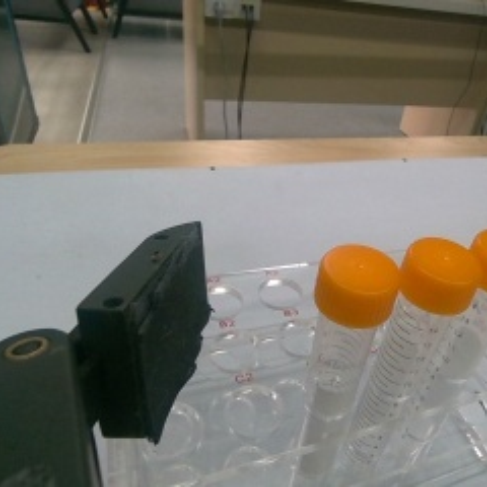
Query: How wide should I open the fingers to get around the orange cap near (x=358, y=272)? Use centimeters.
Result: Approximately 2 centimeters.
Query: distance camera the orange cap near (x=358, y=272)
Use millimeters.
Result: Approximately 109 millimeters.
